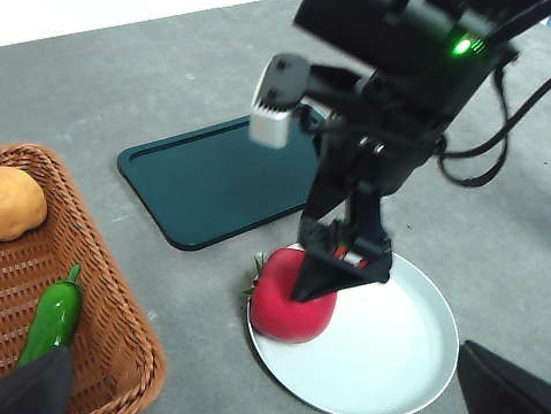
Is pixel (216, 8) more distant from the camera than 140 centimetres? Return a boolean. false
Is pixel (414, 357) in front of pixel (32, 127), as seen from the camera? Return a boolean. true
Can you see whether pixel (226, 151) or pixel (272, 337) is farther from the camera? pixel (226, 151)
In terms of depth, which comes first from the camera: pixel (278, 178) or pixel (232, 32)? pixel (278, 178)
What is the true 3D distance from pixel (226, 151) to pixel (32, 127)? 22.4 centimetres
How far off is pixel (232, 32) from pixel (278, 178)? 34.8 centimetres
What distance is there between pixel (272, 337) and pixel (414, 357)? 12.7 centimetres
